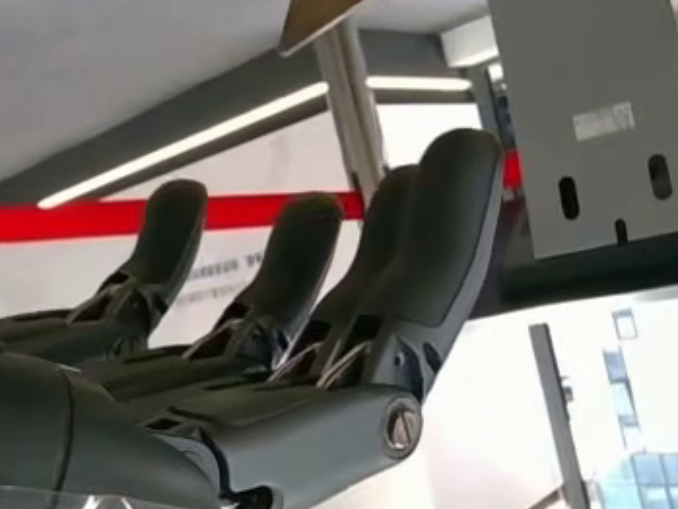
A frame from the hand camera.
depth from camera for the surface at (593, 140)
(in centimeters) 93.6 centimeters
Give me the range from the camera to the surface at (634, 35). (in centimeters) 91.3 centimeters
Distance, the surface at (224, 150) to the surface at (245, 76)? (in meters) 0.304 meters
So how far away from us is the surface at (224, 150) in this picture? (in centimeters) 339.7 centimeters
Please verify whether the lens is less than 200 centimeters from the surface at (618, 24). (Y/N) Y
